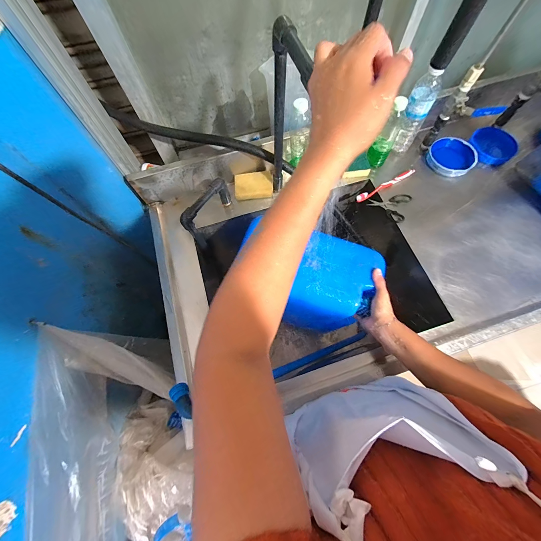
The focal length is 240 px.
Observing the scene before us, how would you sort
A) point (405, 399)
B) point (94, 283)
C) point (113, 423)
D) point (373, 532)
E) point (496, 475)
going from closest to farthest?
point (373, 532), point (496, 475), point (405, 399), point (113, 423), point (94, 283)

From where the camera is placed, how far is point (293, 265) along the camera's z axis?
0.246 m

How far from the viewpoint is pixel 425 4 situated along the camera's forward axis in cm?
52.8

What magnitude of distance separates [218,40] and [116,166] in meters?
0.368

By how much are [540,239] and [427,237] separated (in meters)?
0.275

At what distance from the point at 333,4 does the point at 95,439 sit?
1030 mm

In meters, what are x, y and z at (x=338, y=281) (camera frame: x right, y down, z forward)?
(0.144, 0.022, 0.505)

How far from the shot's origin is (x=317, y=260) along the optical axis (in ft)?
1.672

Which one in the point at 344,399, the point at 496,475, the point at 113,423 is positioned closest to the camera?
the point at 496,475

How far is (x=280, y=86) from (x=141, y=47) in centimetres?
31.8

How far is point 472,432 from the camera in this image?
0.220 m

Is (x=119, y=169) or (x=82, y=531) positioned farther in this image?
(x=119, y=169)

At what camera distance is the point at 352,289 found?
1.646 ft

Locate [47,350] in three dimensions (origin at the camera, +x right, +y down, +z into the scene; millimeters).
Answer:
(-400, 143, 429)

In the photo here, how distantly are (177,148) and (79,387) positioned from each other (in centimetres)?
64.0

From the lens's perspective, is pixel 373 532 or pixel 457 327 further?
pixel 457 327

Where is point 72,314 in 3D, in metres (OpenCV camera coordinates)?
(-0.457, 0.101, 0.552)

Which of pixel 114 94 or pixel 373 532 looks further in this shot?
pixel 114 94

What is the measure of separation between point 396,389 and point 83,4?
2.619ft

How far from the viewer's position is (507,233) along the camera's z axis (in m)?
0.609

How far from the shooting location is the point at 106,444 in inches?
20.10

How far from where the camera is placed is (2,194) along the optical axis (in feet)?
1.460

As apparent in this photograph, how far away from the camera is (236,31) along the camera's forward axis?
512 mm
